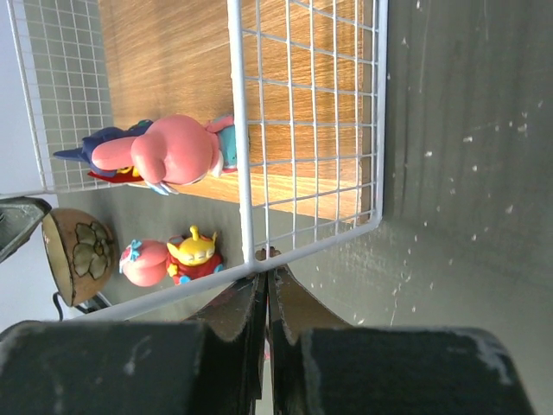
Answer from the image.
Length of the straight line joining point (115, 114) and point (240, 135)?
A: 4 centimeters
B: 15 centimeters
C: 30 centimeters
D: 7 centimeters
C: 30 centimeters
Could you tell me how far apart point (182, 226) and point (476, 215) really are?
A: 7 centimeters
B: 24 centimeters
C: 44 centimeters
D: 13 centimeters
B: 24 centimeters
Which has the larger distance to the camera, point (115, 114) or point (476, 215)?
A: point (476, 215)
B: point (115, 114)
B: point (115, 114)
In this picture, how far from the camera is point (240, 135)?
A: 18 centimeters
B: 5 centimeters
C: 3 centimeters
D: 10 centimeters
D: 10 centimeters
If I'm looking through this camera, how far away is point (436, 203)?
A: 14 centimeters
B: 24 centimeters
A: 14 centimeters
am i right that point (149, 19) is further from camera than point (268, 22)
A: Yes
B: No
A: Yes
